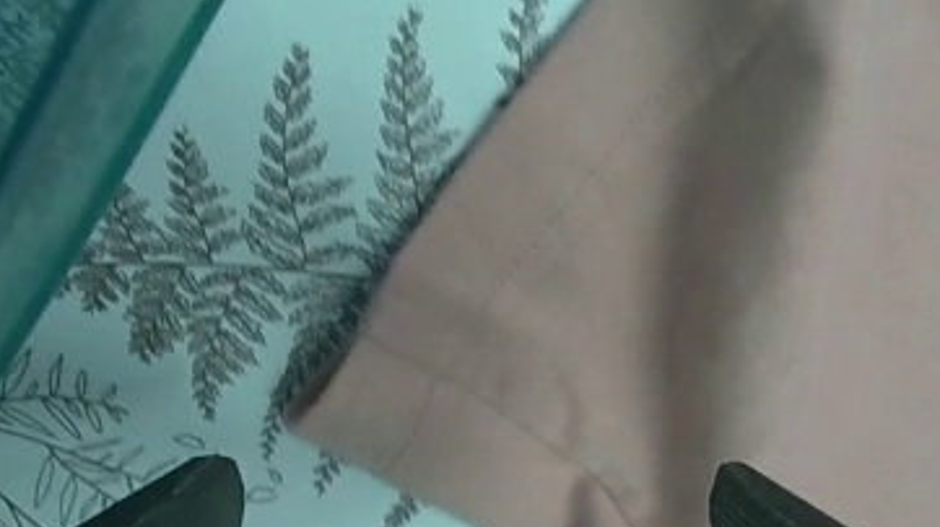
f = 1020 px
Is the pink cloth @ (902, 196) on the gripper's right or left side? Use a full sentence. To center on the pink cloth @ (902, 196), the arm must translate right.
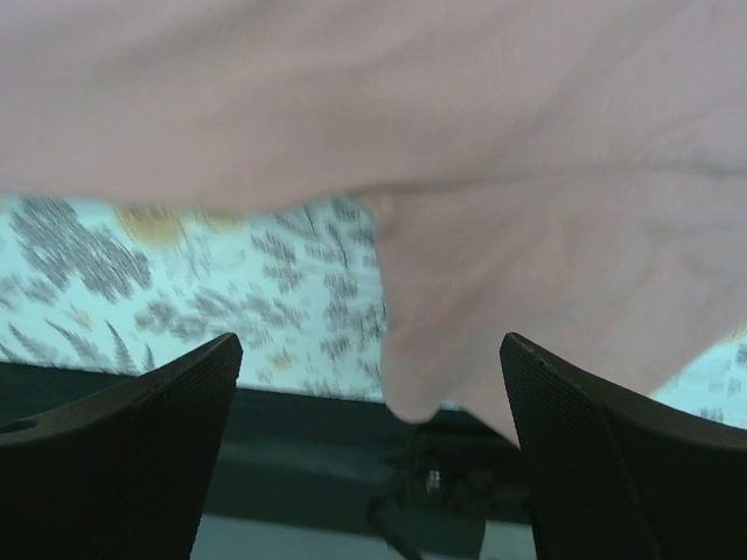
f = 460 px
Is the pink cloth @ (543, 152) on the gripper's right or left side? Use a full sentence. To center on the pink cloth @ (543, 152), the arm must translate right.
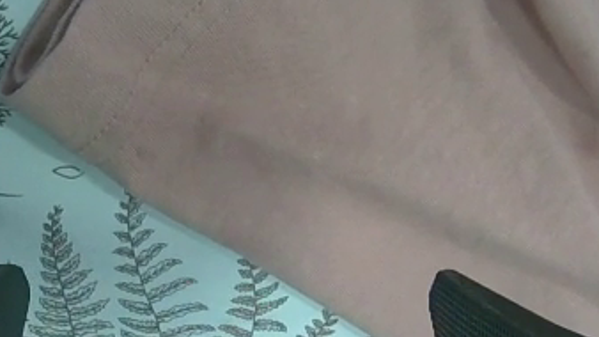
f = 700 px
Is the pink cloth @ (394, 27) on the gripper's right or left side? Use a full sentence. To center on the pink cloth @ (394, 27), the arm must translate right.
